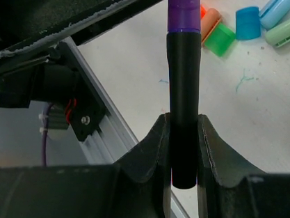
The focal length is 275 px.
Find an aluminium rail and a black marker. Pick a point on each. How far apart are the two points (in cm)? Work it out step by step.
Aluminium rail: pixel (109, 144), depth ≈ 38.6 cm
Black marker: pixel (183, 71), depth ≈ 12.2 cm
Difference across the image ≈ 14.8 cm
Depth difference = 38.6 − 12.2 = 26.4 cm
Distance = √(difference across the image² + depth difference²) = √(14.8² + 26.4²) = 30.3 cm
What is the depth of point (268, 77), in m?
0.267
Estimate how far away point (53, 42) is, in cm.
9.4
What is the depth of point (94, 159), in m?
0.395
